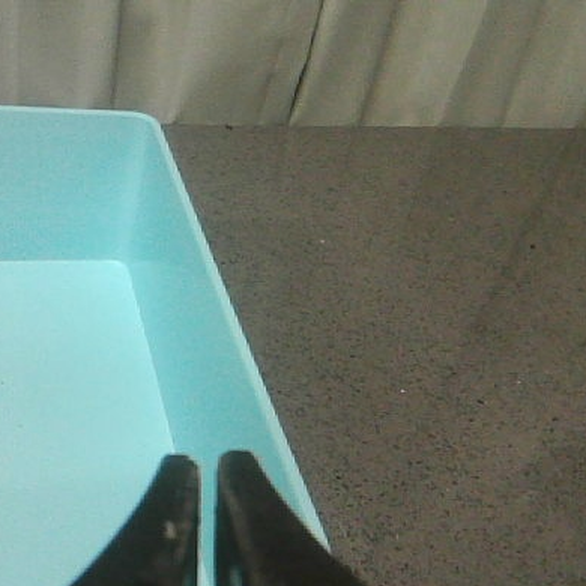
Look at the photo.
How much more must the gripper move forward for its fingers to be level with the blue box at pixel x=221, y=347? 7 in or so.
